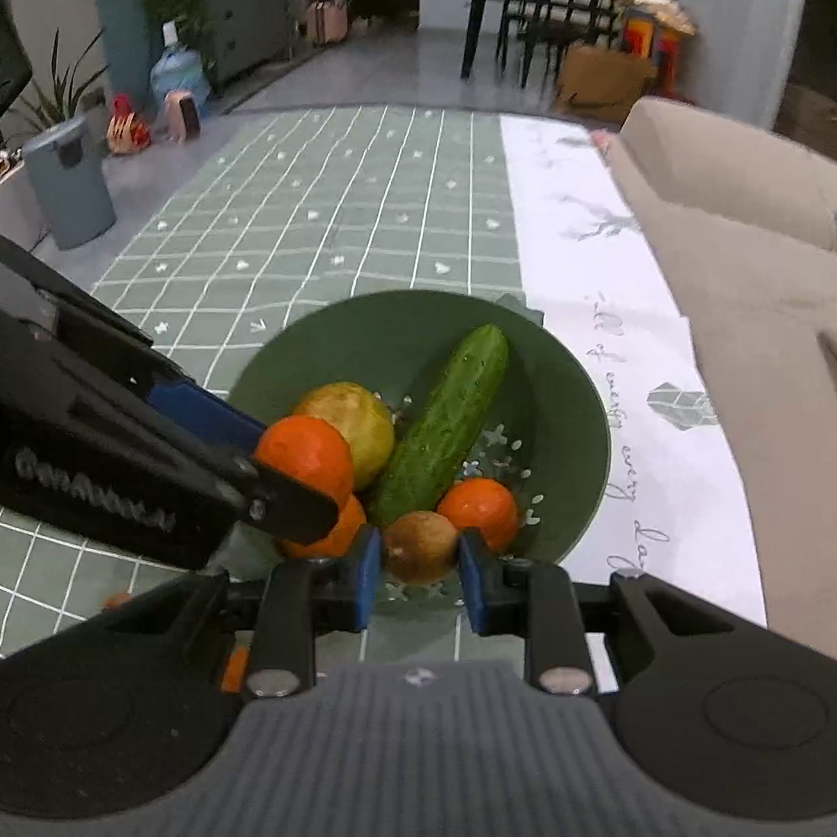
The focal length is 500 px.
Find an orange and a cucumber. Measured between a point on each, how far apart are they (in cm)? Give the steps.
Orange: pixel (478, 502), depth ≈ 25.3 cm
Cucumber: pixel (429, 454), depth ≈ 26.5 cm
Difference across the image ≈ 3.4 cm
Depth difference = 26.5 − 25.3 = 1.2 cm
Straight-line distance = √(difference across the image² + depth difference²) = √(3.4² + 1.2²) = 3.6 cm
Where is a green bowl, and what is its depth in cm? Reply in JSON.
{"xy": [544, 442], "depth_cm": 29.1}
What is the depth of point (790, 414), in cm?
34.0
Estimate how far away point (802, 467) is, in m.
0.309
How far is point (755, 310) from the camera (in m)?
0.425
